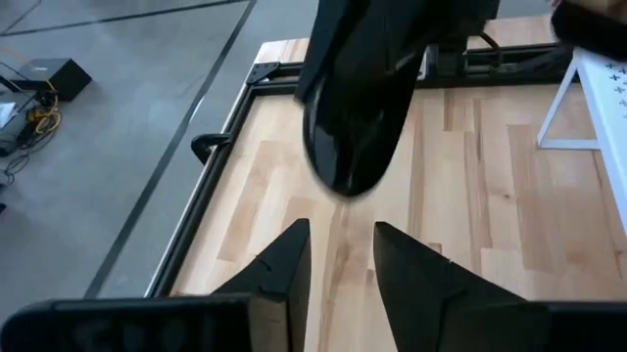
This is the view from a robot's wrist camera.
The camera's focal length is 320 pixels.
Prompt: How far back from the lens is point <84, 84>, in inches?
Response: The depth is 104.6 inches.

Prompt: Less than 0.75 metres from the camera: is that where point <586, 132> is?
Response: Yes.

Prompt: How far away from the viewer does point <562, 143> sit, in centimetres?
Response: It's about 42.4 centimetres away.

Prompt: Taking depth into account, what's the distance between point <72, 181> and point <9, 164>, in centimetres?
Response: Around 75.9 centimetres.

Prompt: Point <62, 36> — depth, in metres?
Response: Approximately 3.318 metres.

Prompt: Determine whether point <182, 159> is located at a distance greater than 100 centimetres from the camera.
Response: Yes.

